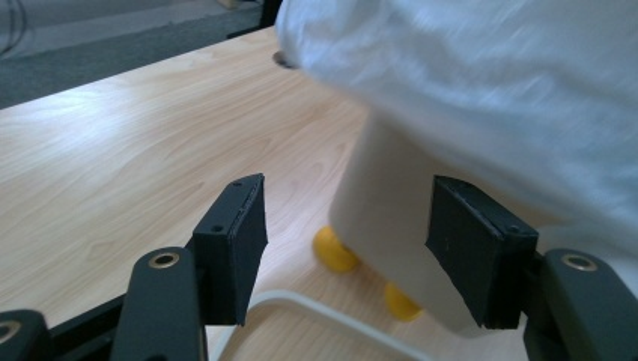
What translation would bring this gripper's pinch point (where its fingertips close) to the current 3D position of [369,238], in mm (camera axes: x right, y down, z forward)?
(23, 30, 99)

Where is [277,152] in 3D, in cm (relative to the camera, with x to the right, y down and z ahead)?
(-4.7, -3.2, 37.1)

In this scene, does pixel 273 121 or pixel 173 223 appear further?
pixel 273 121

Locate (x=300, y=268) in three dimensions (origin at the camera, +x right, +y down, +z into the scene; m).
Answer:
(-0.017, 0.078, 0.291)

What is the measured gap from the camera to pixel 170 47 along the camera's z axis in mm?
1513

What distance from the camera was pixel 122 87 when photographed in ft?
1.224

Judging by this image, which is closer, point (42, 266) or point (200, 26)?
point (42, 266)

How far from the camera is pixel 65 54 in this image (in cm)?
130.7

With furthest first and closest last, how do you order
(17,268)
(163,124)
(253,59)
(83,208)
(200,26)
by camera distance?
(200,26)
(253,59)
(163,124)
(83,208)
(17,268)

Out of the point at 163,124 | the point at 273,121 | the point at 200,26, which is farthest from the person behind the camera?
the point at 200,26

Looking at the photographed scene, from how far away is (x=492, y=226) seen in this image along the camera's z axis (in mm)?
74

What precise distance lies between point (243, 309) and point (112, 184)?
275mm

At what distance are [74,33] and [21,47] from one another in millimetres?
201

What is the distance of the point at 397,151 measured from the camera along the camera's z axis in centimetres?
16.5

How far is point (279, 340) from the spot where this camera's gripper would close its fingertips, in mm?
182

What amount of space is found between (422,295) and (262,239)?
14.9cm

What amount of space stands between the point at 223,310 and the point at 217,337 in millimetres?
192

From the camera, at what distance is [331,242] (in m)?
0.290

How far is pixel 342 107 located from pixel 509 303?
0.405m

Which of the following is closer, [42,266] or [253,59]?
[42,266]

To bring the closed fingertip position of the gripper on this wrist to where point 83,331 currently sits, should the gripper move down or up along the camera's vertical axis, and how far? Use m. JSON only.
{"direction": "down", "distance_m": 0.021}

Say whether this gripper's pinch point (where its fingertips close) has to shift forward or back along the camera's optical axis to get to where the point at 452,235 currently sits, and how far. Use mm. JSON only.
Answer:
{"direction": "back", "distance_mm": 24}

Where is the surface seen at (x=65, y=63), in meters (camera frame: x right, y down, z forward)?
(-1.002, -0.462, 1.280)

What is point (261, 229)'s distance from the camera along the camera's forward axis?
0.097 m

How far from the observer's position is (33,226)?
254 mm

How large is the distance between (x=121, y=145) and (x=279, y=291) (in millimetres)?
214

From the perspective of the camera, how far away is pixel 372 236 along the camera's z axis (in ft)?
0.690
